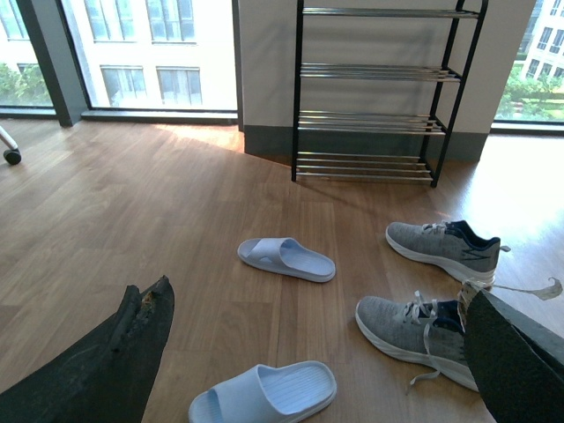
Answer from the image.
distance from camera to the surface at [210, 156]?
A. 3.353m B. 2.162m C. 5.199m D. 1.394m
D.
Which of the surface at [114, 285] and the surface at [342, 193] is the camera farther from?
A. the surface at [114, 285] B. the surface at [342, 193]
B.
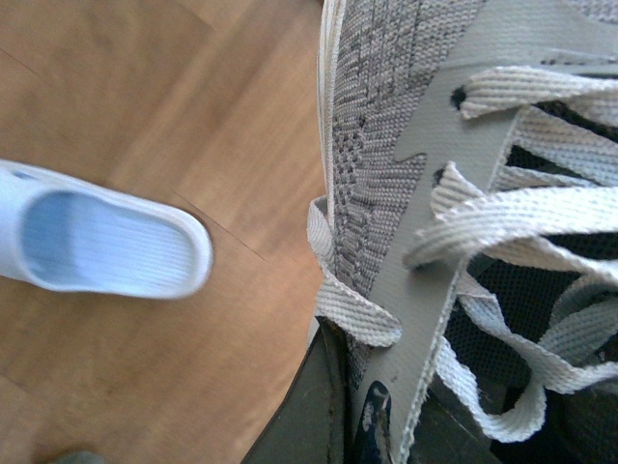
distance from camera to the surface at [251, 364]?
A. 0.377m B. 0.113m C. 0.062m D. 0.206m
A.
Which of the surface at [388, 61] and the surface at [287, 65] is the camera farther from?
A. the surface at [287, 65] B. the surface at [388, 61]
A.
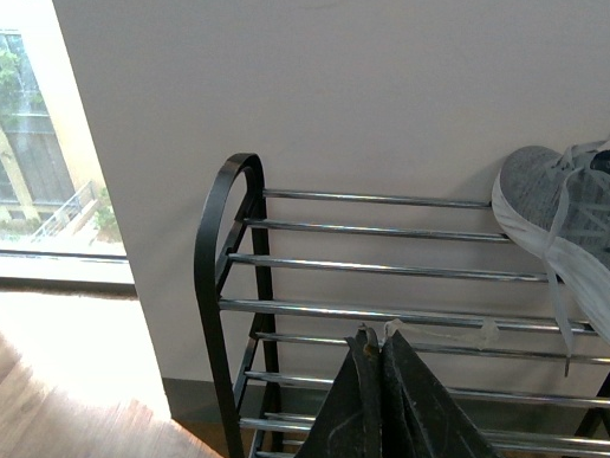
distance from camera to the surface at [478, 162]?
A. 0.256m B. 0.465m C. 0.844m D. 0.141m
B.
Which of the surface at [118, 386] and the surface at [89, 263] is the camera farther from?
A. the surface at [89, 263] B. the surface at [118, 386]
A.
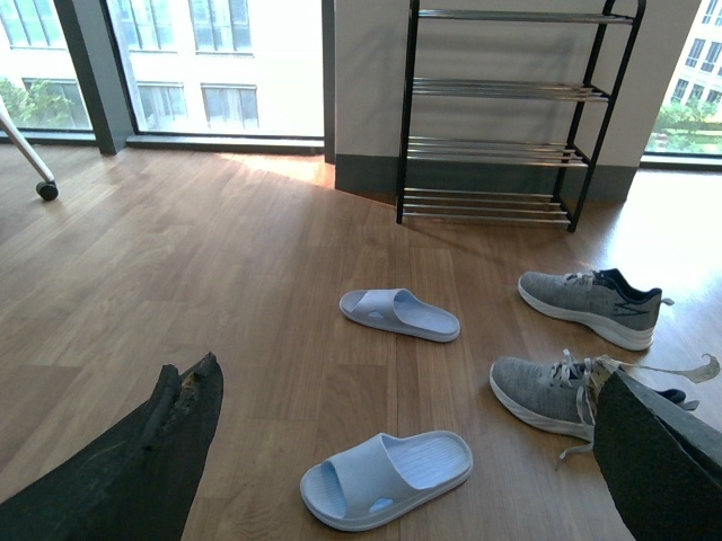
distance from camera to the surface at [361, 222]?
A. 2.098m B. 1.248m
B.
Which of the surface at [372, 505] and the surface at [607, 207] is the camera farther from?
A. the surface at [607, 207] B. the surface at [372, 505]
A.
